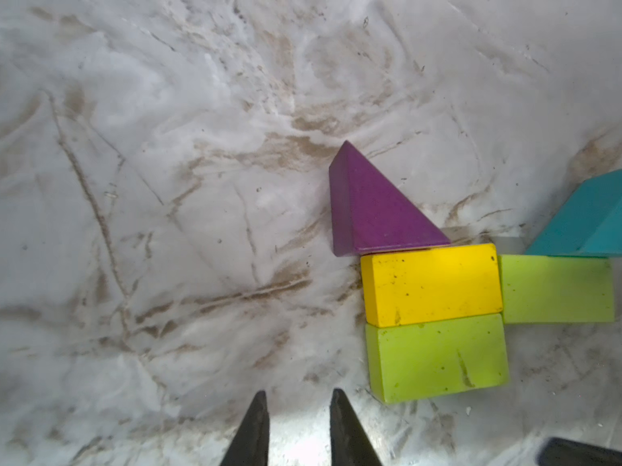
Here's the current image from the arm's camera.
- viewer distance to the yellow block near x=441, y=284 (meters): 0.120
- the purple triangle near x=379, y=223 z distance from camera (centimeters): 10.3
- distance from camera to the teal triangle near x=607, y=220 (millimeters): 117
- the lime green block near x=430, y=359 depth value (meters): 0.117
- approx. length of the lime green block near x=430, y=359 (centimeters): 6.2
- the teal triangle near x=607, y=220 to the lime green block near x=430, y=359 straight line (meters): 0.095
